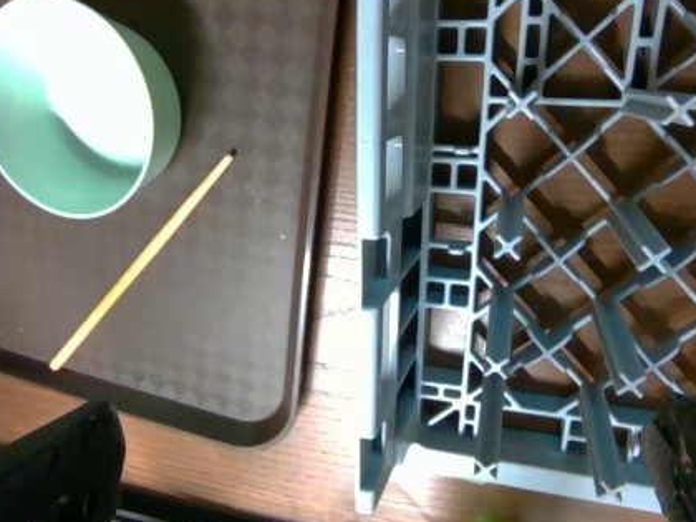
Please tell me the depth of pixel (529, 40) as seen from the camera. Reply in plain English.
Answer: Estimated at 0.252m.
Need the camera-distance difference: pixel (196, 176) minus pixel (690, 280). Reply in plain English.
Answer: That's about 0.068m.
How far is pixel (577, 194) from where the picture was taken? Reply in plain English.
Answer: 0.276m from the camera.
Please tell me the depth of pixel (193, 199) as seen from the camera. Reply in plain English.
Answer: Roughly 0.346m from the viewpoint.
